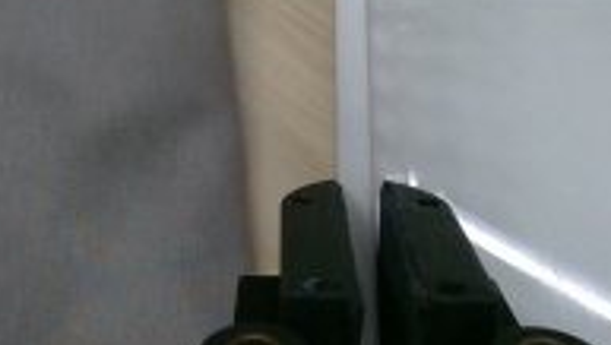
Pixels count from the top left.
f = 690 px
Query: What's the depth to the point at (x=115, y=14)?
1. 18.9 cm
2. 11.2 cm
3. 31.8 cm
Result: 1.
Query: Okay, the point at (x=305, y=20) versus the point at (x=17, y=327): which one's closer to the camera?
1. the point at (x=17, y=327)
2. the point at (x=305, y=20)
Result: 1.
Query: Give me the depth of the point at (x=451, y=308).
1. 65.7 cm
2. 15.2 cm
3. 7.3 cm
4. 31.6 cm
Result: 3.
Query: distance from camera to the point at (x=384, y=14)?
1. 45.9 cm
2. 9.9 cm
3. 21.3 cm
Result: 3.
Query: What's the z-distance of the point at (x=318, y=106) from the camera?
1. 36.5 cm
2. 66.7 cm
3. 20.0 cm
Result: 3.
